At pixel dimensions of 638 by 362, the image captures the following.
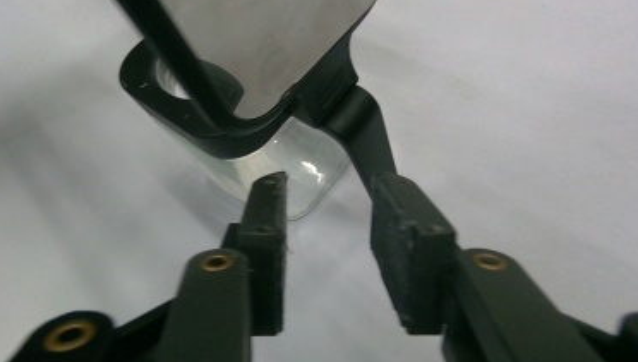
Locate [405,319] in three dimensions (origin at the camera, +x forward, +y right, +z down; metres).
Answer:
(0.080, 0.018, 0.030)

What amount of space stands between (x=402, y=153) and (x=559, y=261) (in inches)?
3.22

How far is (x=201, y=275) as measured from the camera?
0.213ft

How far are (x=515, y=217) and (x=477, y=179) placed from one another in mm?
23

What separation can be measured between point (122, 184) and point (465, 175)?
0.658ft

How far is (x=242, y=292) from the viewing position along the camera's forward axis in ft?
0.201

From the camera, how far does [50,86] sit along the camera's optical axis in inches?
11.80

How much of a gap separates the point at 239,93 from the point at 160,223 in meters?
0.150

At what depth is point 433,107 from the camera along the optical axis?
0.661ft

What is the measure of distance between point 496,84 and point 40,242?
283 millimetres

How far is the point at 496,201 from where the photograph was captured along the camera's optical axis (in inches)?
6.67

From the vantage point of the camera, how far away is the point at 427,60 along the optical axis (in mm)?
217

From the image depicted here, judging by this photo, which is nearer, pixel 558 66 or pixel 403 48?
pixel 558 66

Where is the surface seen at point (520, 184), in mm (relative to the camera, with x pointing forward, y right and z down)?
(170, 90, 2)

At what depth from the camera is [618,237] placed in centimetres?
15.1

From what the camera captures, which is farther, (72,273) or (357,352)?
(72,273)

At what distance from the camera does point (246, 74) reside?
84mm

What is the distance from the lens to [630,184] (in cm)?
15.9

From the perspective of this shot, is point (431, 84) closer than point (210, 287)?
No

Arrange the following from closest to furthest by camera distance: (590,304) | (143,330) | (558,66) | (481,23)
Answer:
(143,330)
(590,304)
(558,66)
(481,23)

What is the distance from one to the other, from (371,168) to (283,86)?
4.3cm

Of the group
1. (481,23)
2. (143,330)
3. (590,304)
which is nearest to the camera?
(143,330)

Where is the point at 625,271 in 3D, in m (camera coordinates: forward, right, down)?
(0.145, 0.115, 0.034)
